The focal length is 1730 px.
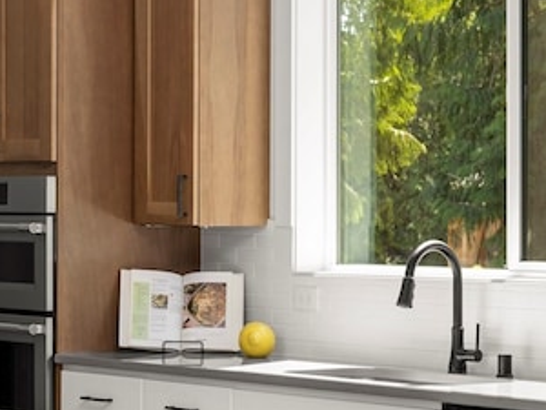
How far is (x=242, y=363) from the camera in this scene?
5.63m

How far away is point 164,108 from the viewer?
590 cm

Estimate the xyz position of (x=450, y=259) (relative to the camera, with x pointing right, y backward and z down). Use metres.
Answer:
(0.54, -5.35, 0.17)

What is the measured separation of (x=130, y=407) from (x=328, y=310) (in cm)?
76

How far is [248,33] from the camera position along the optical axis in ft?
19.5

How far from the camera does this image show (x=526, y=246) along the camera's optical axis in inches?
215

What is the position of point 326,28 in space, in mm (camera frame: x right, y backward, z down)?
(187, -6070, -616)

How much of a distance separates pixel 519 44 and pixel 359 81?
742 millimetres

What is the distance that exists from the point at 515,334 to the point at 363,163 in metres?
0.99

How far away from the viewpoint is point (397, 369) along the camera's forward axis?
5585 millimetres

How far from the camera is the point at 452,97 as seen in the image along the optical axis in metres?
5.73

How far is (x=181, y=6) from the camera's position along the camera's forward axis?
5822 mm

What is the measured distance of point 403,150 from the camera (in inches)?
232

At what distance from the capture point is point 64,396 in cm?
584

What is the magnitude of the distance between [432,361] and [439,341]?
7cm

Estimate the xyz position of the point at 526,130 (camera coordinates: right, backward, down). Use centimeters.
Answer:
(79, -547, -23)

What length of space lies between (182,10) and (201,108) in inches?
13.3

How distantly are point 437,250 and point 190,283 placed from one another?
1.13 meters
